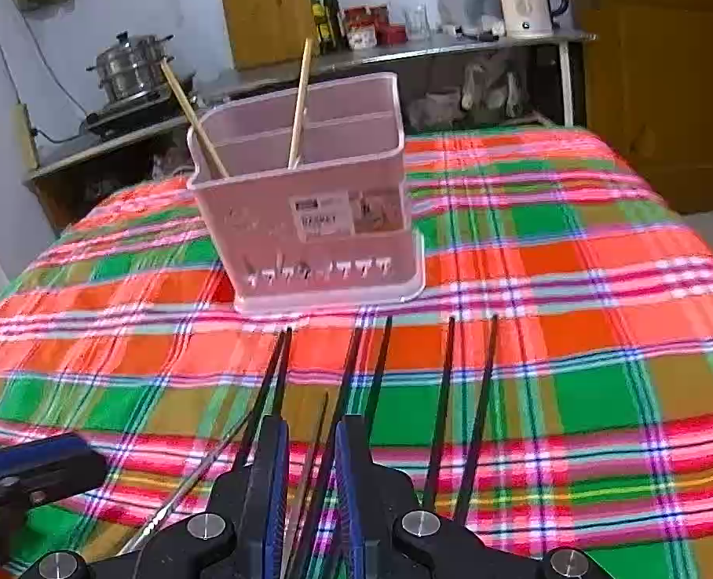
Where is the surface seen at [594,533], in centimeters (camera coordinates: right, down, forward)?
(10.7, 10.4, 17.3)

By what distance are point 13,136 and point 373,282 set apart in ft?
4.959

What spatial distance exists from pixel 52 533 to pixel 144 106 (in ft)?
4.334

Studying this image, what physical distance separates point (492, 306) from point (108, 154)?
1541 millimetres

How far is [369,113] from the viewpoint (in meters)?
0.349

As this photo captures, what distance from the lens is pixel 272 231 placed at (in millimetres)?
321

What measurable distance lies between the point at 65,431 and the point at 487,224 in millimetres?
363

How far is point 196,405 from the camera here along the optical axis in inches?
11.30

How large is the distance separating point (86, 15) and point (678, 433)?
2047mm

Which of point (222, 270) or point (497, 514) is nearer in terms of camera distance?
point (497, 514)

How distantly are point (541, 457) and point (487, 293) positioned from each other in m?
0.135

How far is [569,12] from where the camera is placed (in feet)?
4.023

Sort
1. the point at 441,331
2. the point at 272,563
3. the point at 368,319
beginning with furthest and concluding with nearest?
the point at 368,319, the point at 441,331, the point at 272,563

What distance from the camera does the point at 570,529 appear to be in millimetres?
179

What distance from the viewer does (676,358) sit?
0.232 m

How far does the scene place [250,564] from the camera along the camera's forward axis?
67mm

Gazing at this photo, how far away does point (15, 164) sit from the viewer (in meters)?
1.241

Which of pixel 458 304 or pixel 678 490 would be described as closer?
pixel 678 490

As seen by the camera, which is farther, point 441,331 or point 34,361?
point 34,361

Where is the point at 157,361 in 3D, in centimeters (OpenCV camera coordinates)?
(-14.5, 5.2, 33.0)

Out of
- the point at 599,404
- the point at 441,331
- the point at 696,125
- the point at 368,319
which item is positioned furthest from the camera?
the point at 696,125

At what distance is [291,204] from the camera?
305 mm

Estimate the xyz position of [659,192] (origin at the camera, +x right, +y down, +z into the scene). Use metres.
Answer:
(1.159, -0.374, 1.548)
